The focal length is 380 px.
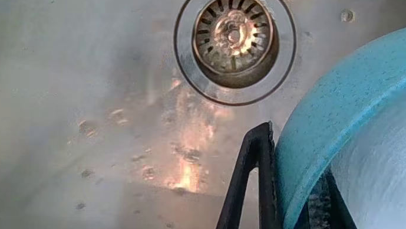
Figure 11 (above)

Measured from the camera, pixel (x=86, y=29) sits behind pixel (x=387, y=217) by 18.9 cm.
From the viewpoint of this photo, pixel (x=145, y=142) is 35.9 cm away.
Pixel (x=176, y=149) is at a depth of 36.7 cm.
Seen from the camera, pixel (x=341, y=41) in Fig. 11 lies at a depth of 37.7 cm.
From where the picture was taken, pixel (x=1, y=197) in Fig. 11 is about 34.0 cm away.
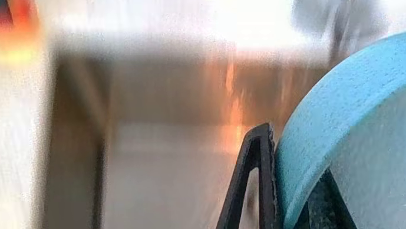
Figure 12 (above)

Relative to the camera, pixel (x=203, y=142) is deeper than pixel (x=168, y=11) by 15.1 cm.
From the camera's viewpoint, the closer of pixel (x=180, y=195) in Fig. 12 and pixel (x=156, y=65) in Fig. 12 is pixel (x=156, y=65) in Fig. 12.
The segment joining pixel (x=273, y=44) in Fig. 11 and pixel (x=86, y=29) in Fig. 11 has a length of 16.6 cm.
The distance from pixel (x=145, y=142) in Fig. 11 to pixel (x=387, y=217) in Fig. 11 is 25.0 cm.
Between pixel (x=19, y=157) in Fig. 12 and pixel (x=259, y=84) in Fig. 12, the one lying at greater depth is pixel (x=259, y=84) in Fig. 12.
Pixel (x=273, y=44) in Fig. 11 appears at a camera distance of 36.4 cm.
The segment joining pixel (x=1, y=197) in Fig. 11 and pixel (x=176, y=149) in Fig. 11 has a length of 15.7 cm.
